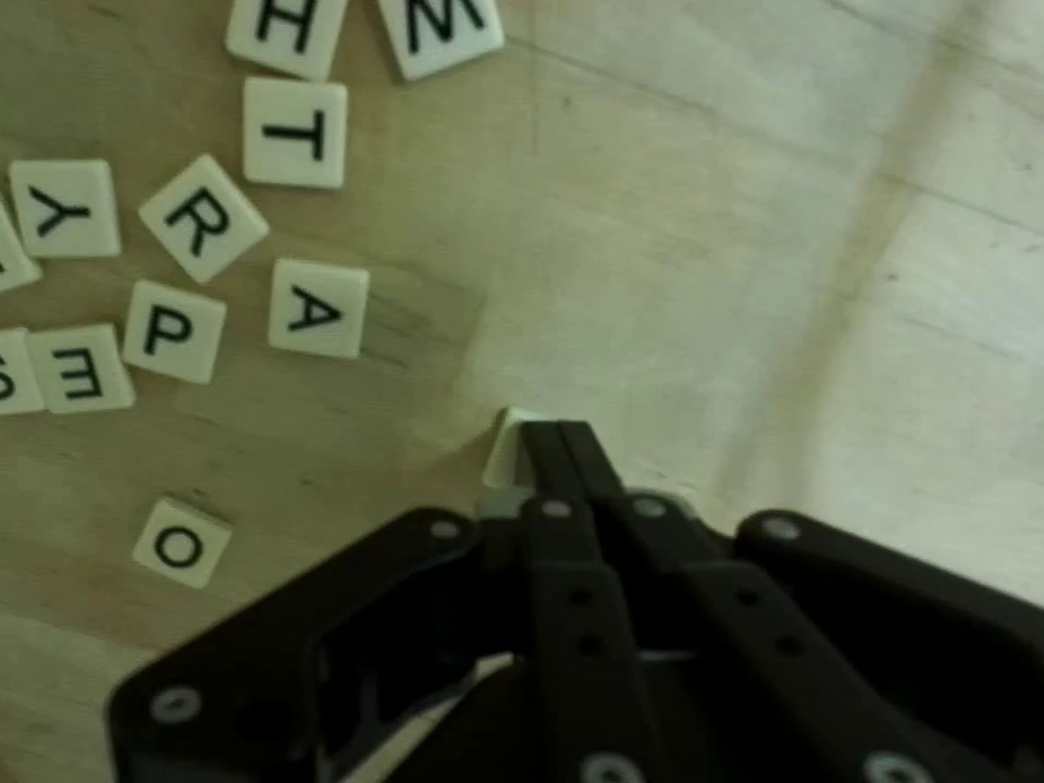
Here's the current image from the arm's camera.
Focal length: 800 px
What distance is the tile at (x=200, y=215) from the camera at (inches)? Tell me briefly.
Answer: The tile at (x=200, y=215) is at a depth of 6 inches.
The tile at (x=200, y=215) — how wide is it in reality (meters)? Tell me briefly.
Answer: A grasp on the tile at (x=200, y=215) requires a jaw opening of about 0.02 meters.
